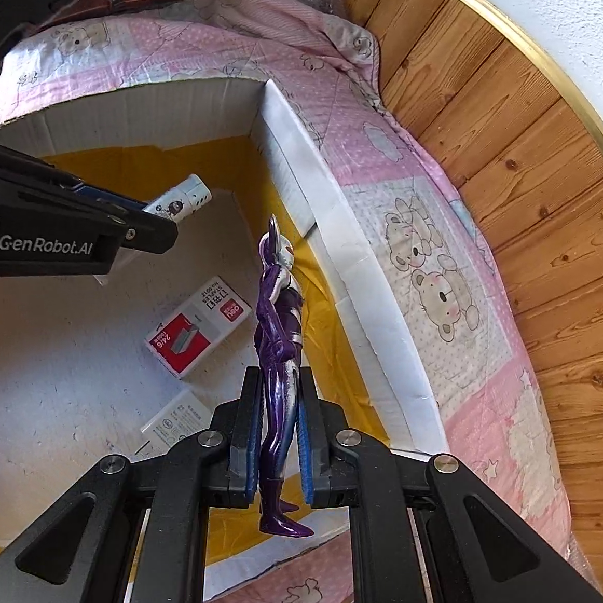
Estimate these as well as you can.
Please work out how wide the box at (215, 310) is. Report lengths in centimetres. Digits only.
3.6
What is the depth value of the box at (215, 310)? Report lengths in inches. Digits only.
8.4
